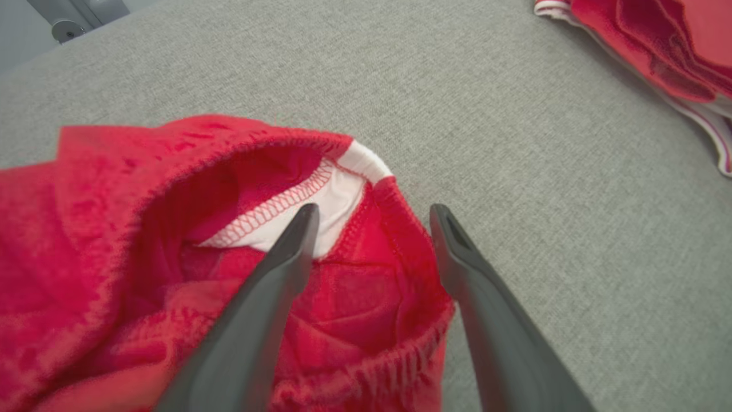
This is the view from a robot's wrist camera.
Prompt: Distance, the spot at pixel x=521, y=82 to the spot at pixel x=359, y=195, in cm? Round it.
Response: 12 cm

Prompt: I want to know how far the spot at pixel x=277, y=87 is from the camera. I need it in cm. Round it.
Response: 14 cm

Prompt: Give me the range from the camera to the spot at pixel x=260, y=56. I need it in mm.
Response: 154 mm

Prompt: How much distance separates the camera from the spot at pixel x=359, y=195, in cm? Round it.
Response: 11 cm

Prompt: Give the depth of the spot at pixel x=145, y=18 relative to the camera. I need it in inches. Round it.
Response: 7 in

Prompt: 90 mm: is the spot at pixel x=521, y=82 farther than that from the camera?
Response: yes

